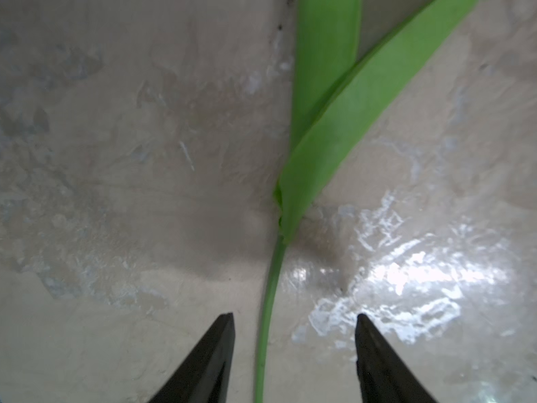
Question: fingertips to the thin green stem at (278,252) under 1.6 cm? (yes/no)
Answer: No

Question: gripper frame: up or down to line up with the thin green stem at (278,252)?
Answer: Up

